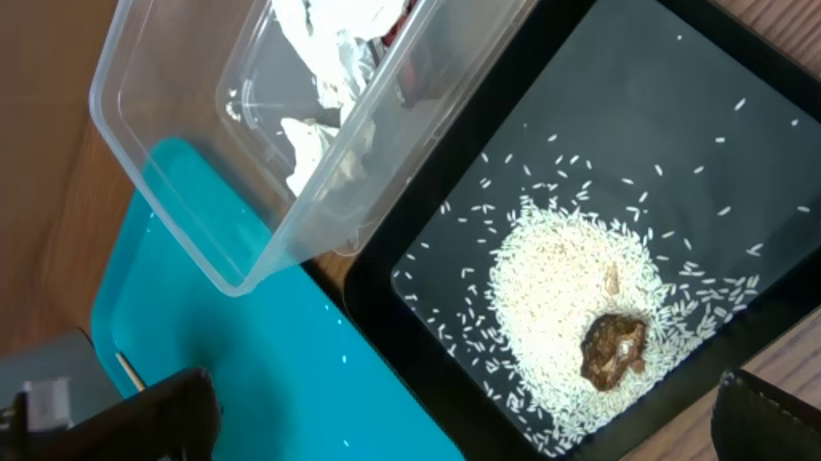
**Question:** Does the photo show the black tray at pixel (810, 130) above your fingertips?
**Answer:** yes

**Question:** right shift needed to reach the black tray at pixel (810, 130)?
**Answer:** yes

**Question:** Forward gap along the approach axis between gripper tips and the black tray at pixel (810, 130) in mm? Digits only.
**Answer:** 166

